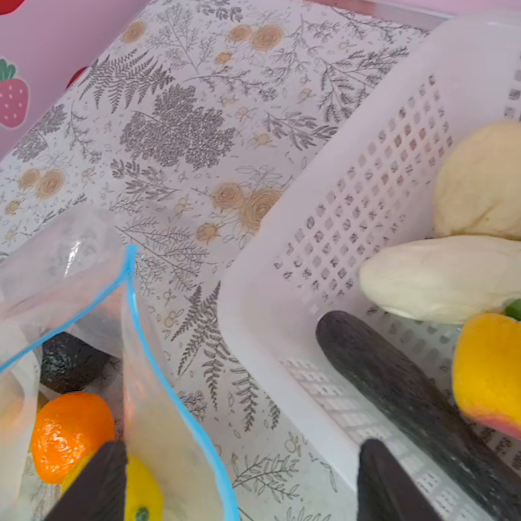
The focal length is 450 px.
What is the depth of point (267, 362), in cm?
23.9
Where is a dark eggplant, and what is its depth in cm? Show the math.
Pixel: (420, 418)
Opposite edges: (436, 463), (470, 428)
Size in pixels = sqrt((470 - 436)^2 + (463 - 428)^2) = 49 px
Physical size: about 2.7 cm
Distance = focal length * physical size / size in pixels = 450 * 2.7 / 49 = 24.8 cm
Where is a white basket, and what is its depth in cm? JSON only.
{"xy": [300, 249], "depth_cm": 28.8}
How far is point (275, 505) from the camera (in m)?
0.299
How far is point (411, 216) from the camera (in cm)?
34.2
